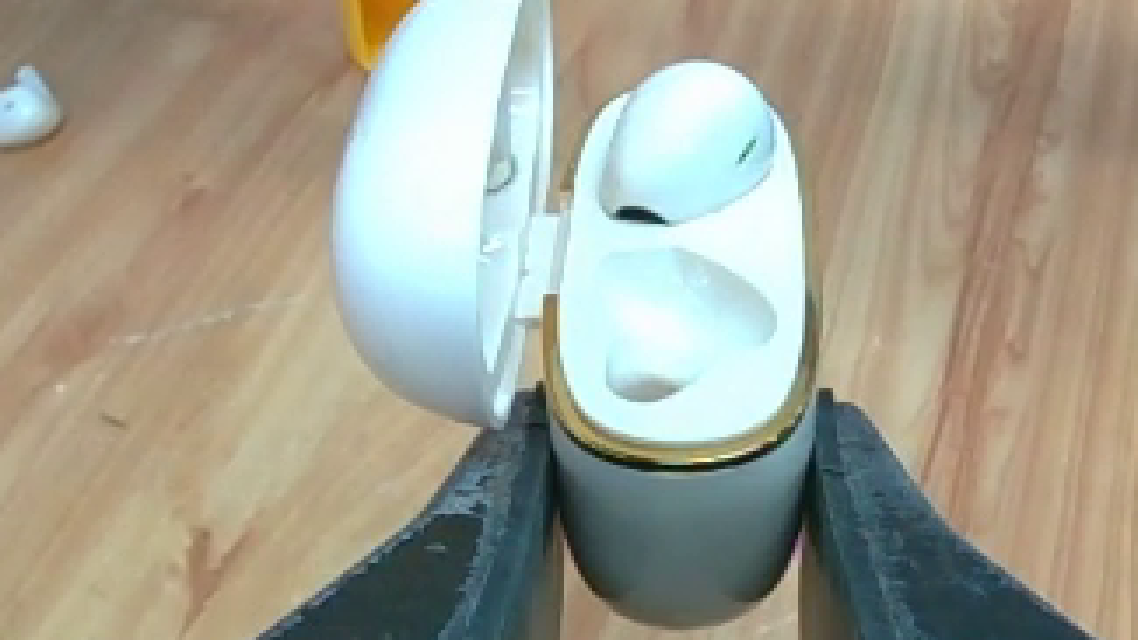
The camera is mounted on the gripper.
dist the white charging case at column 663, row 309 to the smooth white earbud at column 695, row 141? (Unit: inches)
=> 0.7 inches
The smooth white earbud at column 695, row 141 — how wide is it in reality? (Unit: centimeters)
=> 1.5 centimeters
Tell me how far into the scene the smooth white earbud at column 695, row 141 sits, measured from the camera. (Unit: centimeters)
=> 13.5 centimeters
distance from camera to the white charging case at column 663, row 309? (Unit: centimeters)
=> 12.6 centimeters
